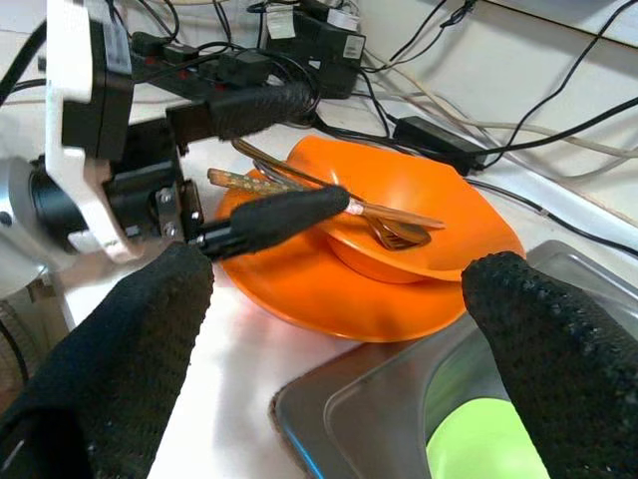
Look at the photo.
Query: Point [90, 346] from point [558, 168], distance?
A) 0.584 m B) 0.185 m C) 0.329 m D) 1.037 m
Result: A)
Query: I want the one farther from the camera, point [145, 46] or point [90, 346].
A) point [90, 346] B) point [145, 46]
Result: B)
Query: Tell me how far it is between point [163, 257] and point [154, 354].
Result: 0.026 m.
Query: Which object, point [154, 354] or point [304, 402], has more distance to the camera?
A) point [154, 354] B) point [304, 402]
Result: B)
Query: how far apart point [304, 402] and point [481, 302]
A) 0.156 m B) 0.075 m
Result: A)
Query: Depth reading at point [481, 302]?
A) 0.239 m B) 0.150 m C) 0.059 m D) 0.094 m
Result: D)
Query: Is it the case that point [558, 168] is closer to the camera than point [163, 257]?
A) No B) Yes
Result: A)
